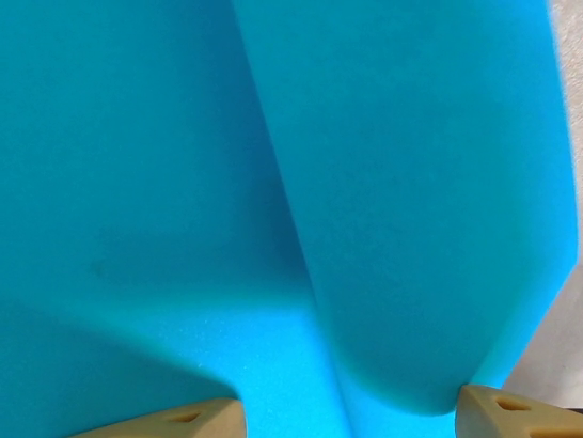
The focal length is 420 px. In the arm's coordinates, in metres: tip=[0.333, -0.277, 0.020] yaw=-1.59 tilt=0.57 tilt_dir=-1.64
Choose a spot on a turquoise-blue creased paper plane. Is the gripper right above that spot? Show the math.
Turquoise-blue creased paper plane: pixel (155, 288)
Spot straight below the gripper: (318, 378)
Offset right in the picture ~ -0.031 m
Offset up in the picture ~ 0.035 m
Picture right, in the arm's axes = (cos(yaw), sin(yaw)) = (cos(-1.59), sin(-1.59)) = (-0.019, -1.000)
Picture up, in the arm's axes = (-sin(yaw), cos(yaw)) = (1.000, -0.019)
Move = offset right * picture right + offset up * picture up = -0.031 * (-0.019, -1.000) + 0.035 * (1.000, -0.019) = (0.036, 0.030) m
Target = tip + move = (0.333, -0.277) + (0.036, 0.030) = (0.369, -0.247) m
Length of the move = sqrt(0.036**2 + 0.030**2) = 0.047 m
Lined up (within 0.02 m)? 0.047 >= 0.02, so no
